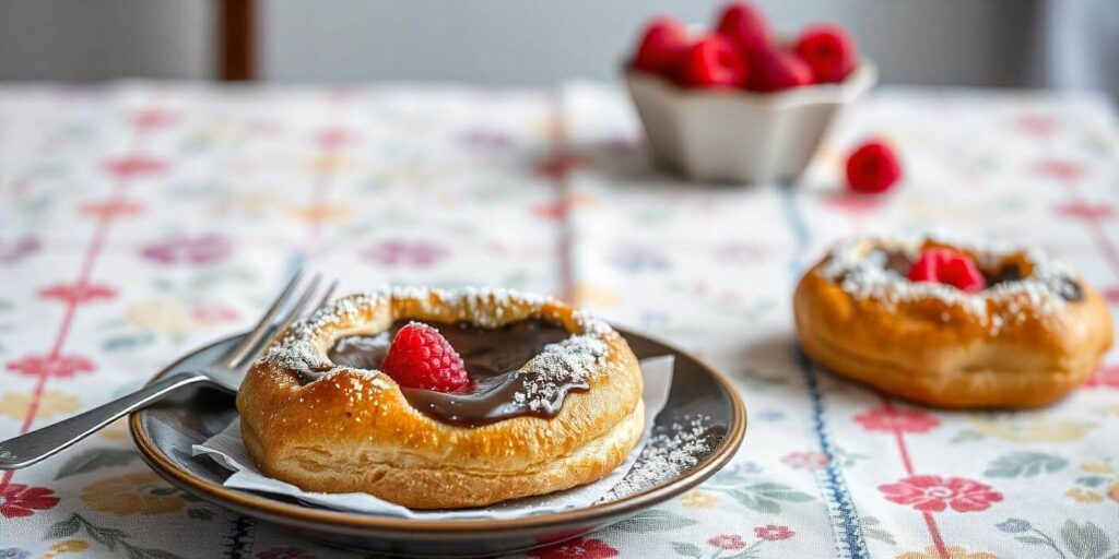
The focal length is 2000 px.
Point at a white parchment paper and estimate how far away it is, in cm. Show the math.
Pixel: (506, 510)
Edges: (227, 486), (644, 447)
Span in the image = sqrt((644 - 227)**2 + (486 - 447)**2) = 419 px
Physical span ~ 10.5 cm
Depth = focal length * physical span / span in the image = 2000 * 10.5 / 419 = 50.1 cm
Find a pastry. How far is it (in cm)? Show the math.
Pixel: (442, 400)
Edges: (237, 403), (640, 392)
Span in the image = sqrt((640 - 237)**2 + (403 - 392)**2) = 403 px
Physical span ~ 10.1 cm
Depth = focal length * physical span / span in the image = 2000 * 10.1 / 403 = 50.1 cm
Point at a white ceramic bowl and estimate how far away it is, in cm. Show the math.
Pixel: (740, 127)
Edges: (646, 131), (876, 80)
Span in the image = sqrt((876 - 646)**2 + (131 - 80)**2) = 236 px
Physical span ~ 9.5 cm
Depth = focal length * physical span / span in the image = 2000 * 9.5 / 236 = 80.5 cm
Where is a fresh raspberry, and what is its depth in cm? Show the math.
Pixel: (424, 360)
Edges: (389, 344), (469, 381)
Span in the image = sqrt((469 - 389)**2 + (381 - 344)**2) = 88 px
Physical span ~ 2.2 cm
Depth = focal length * physical span / span in the image = 2000 * 2.2 / 88 = 50.0 cm
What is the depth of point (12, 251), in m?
0.705
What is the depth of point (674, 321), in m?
0.664
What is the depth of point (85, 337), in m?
0.628
